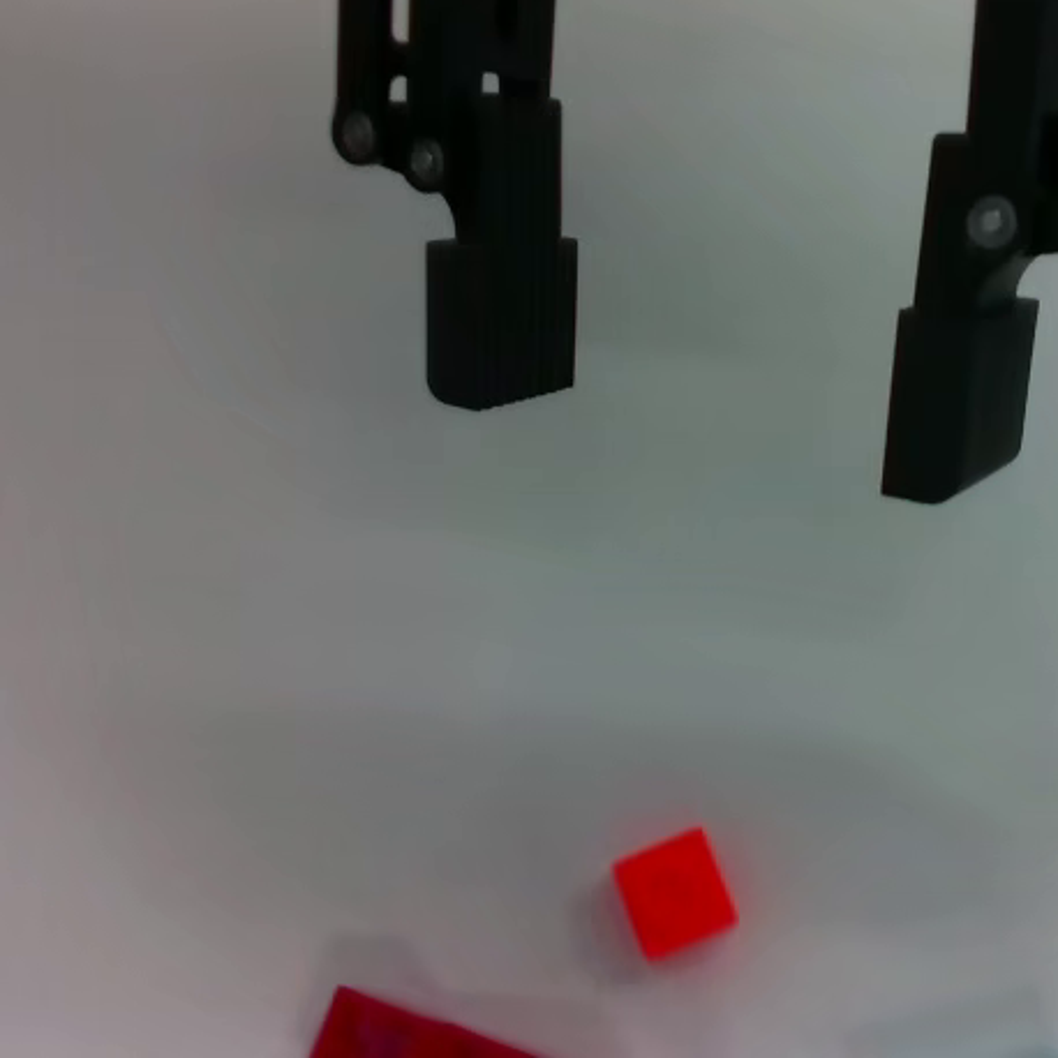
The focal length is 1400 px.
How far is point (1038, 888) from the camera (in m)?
0.227
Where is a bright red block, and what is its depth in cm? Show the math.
Position in the image: (671, 885)
Opposite edges: (655, 847), (694, 943)
Size in the image = √((694 - 655)² + (943 - 847)²) = 104 px
Physical size ≈ 1.6 cm
Distance from the camera = focal length × physical size / size in the image = 1400 × 1.6 / 104 = 21.5 cm
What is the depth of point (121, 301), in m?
0.257
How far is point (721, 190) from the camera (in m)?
0.267
